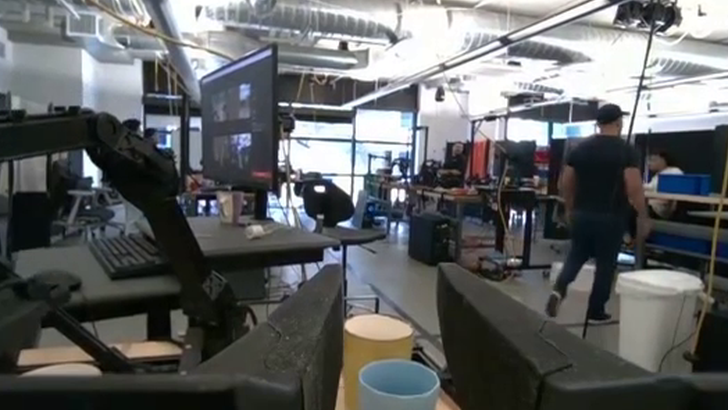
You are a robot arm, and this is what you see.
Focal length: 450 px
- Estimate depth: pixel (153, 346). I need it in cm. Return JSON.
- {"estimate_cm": 84.6}
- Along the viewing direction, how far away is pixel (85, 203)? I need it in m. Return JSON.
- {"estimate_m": 4.722}
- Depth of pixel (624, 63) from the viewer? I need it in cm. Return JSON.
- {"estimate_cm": 535.0}
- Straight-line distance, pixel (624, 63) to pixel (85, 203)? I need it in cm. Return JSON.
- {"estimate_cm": 629.2}
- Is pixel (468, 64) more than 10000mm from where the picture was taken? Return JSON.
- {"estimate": false}
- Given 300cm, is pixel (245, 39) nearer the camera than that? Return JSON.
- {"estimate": false}
